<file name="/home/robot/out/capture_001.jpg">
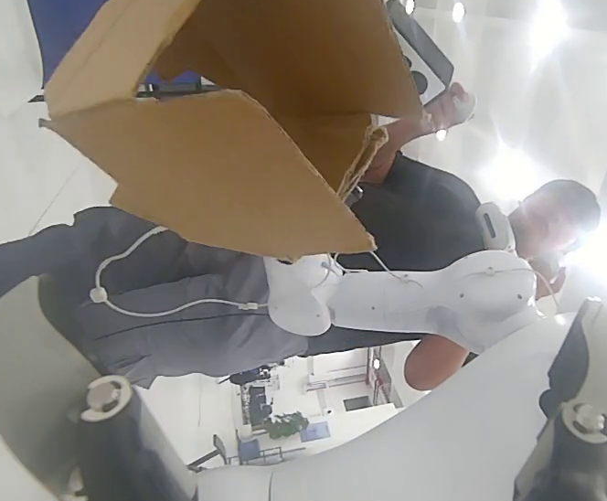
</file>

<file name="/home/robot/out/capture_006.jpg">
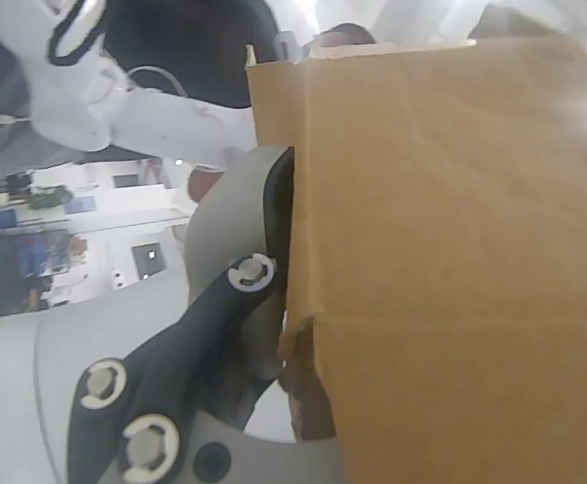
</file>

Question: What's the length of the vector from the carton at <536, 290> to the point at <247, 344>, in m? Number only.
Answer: 0.05

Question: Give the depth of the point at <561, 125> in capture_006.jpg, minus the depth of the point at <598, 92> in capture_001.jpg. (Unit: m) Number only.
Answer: -4.64

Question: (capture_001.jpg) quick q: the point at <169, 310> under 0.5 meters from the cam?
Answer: no

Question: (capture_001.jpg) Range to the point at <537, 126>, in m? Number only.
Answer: 5.49

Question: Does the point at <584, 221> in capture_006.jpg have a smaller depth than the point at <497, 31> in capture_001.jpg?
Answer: yes

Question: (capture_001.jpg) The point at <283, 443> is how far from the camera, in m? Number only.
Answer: 5.15

